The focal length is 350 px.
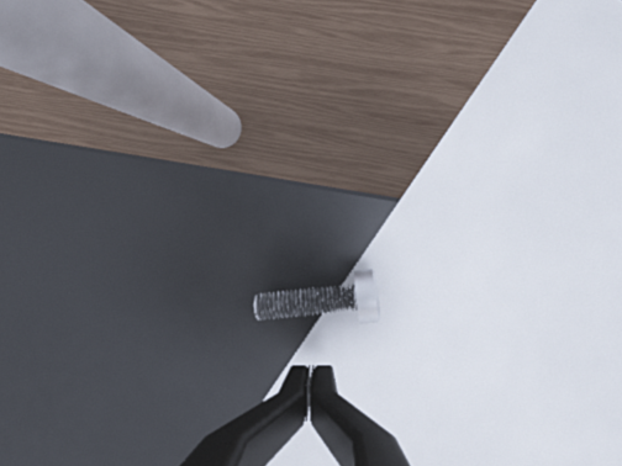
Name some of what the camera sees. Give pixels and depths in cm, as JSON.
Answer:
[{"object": "bolt", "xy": [323, 300], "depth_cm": 14.9}]

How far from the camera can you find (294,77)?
30.43 inches

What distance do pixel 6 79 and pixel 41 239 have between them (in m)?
0.932

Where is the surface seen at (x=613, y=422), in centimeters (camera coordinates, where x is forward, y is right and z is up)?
(15.4, 14.4, -8.9)

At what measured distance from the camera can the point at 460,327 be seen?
0.519ft

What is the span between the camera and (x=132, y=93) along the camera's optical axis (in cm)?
43.4

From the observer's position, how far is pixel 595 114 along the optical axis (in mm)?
142

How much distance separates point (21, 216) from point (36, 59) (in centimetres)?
21.9

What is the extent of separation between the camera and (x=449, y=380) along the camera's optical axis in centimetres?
16.1

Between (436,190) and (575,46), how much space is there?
84 mm

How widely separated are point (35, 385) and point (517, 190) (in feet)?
0.814

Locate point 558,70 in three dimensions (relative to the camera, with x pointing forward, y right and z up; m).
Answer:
(0.142, 0.108, 0.070)

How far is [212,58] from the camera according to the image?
790 mm

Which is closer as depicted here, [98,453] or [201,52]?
[98,453]

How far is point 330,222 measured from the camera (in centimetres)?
16.1

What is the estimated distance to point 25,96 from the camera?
33.39 inches
